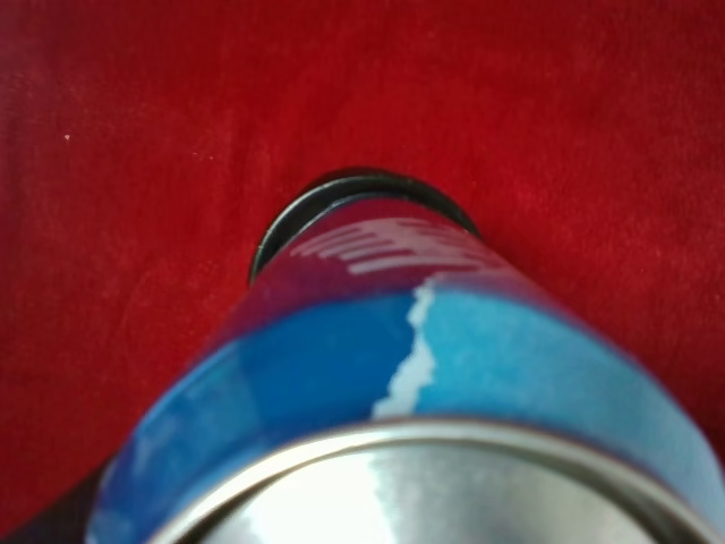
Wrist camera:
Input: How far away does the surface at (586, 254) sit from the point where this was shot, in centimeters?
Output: about 35.0 cm
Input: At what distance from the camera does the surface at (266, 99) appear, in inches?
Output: about 12.8 in
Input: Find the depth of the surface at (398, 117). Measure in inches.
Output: about 13.0 in
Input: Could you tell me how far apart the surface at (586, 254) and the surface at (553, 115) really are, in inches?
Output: about 2.8 in
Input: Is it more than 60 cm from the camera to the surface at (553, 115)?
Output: no
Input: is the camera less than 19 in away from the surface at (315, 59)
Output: yes
